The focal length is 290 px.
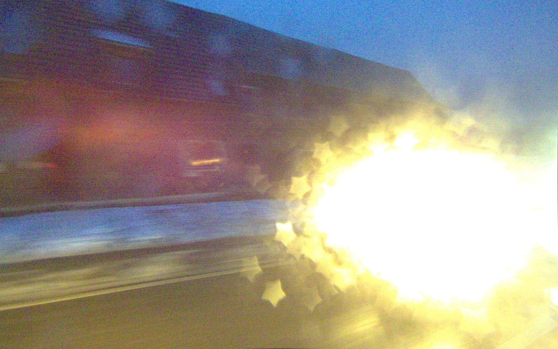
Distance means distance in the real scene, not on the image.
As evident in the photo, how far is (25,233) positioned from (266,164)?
976 cm

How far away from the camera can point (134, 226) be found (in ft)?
23.9

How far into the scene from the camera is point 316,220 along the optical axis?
8.59 metres

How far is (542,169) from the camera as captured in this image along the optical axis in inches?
216

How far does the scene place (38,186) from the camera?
9.48 metres

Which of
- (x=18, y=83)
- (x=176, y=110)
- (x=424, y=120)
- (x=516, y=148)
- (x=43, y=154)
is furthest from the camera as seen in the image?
(x=424, y=120)

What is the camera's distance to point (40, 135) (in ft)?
30.9

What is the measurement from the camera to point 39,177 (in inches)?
374

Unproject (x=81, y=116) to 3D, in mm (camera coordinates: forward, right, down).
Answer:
(9956, -6956, -2017)

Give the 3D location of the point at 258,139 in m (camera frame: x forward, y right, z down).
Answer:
(13.99, -1.12, -1.75)

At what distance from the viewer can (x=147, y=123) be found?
11.2 m

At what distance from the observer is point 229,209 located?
9789 mm

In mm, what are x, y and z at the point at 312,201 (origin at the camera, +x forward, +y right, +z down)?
(12224, 1345, 1007)

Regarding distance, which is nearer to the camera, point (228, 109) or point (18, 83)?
point (18, 83)

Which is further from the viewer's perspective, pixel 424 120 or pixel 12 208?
pixel 424 120

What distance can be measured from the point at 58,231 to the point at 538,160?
10.1 m

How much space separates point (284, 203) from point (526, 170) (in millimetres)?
7798

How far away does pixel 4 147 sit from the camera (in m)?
8.91

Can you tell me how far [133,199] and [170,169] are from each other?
175 cm

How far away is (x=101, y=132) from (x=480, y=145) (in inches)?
445

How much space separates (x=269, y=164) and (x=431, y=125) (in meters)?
15.0

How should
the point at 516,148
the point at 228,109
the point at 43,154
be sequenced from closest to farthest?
the point at 516,148 < the point at 43,154 < the point at 228,109
